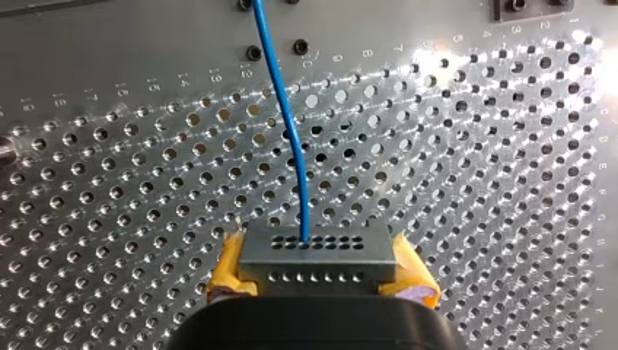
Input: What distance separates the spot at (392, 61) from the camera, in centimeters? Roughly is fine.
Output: 29 centimeters.
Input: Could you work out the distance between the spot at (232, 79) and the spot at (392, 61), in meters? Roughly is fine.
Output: 0.11 meters.
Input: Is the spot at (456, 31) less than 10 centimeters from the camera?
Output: No.
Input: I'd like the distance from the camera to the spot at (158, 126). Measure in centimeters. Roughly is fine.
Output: 29 centimeters.
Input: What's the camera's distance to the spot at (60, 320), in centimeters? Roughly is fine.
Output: 32 centimeters.
